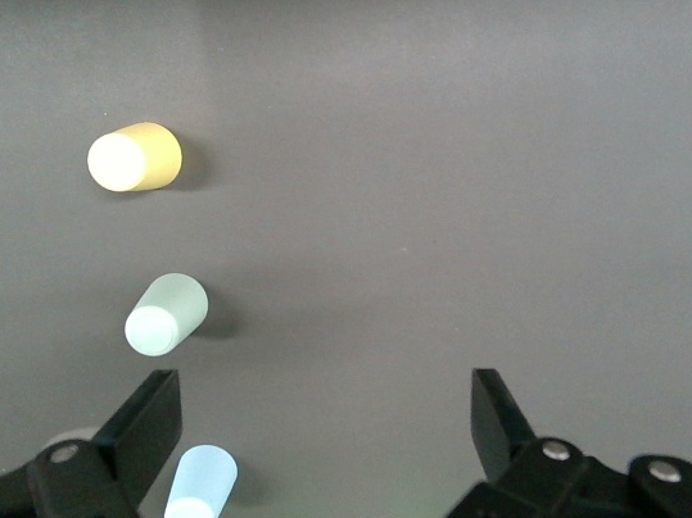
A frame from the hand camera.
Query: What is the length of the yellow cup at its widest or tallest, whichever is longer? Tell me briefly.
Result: I'd guess 4.0 inches.
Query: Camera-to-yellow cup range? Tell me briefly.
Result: Maybe 19.0 inches.
